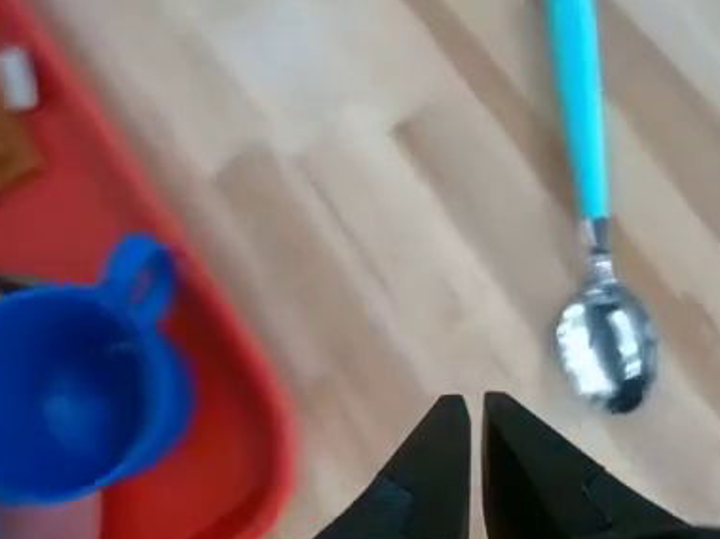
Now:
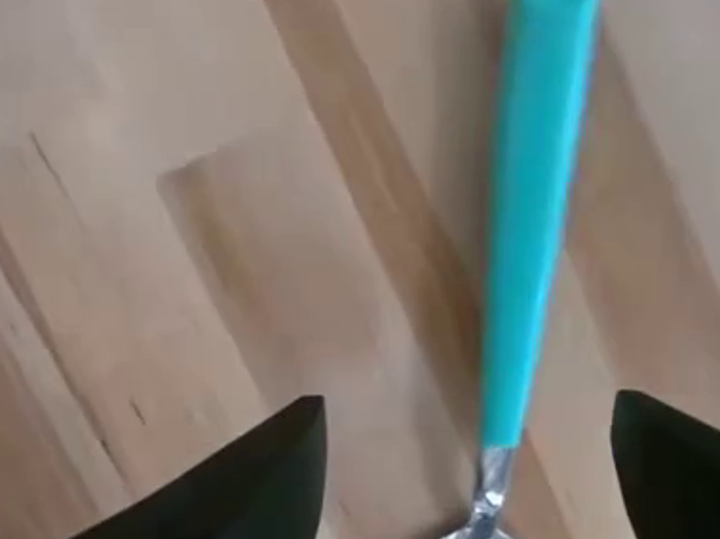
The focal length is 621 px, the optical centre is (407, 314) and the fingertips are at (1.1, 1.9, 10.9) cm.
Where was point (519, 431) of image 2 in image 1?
[606, 206]
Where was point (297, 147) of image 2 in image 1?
[452, 93]
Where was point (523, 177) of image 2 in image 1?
[572, 67]
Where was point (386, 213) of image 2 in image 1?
[505, 113]
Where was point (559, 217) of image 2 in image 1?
[594, 73]
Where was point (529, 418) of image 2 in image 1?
[614, 201]
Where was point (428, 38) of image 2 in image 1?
[506, 18]
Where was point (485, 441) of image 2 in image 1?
[583, 214]
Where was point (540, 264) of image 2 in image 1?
[588, 96]
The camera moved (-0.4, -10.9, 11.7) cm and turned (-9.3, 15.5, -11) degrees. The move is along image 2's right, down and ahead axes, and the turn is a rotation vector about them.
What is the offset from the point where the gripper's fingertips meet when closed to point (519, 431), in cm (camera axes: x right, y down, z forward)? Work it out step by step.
In image 1: (606, 206)
Lens distortion: small
With the camera's turn undone = (606, 206) rotated by (9.3, -15.5, 11) degrees = (462, 131)
Shift in y = 131 - 431 = -300 px
Pixels from centre = 131 - 314 = -183 px
Depth = (focal length * move down - pixels from centre * move ahead) / shift = (621 * (-10.9) - (-183) * 11.7) / (-300) = (-6768.9 - (-2141.1)) / (-300) = -4627.8 / (-300) = 15.4 cm
Right of the camera = (x - centre x) * depth / focal length = (519 - 407) * 15.4 / 621 = 2.8 cm
Down from the camera = (y - centre y) * depth / focal length = (431 - 314) * 15.4 / 621 = 2.9 cm
From the fingertips = (right, down, depth) - fingertips = (2.8, 2.9, 15.4) - (1.1, 1.9, 10.9) = (1.7, 1.0, 4.5) cm
If I closed now, would that point be between the fingertips? no
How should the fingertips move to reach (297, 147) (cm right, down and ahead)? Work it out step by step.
In image 1: (452, 93)
Lens distortion: small
With the camera's turn undone = (452, 93) rotated by (9.3, -15.5, 11) degrees = (336, -34)
Shift in y = -34 - 147 = -181 px
Pixels from centre = -34 - 314 = -348 px
Depth = (focal length * move down - pixels from centre * move ahead) / shift = (621 * (-10.9) - (-348) * 11.7) / (-181) = (-6768.9 - (-4071.6)) / (-181) = -2697.3 / (-181) = 14.9 cm
Right of the camera = (x - centre x) * depth / focal length = (297 - 407) * 14.9 / 621 = -2.6 cm
Down from the camera = (y - centre y) * depth / focal length = (147 - 314) * 14.9 / 621 = -4.0 cm
From the fingertips = (right, down, depth) - fingertips = (-2.6, -4.0, 14.9) - (1.1, 1.9, 10.9) = (-3.7, -5.9, 4.0) cm
If I closed now, would that point be between the fingertips? no
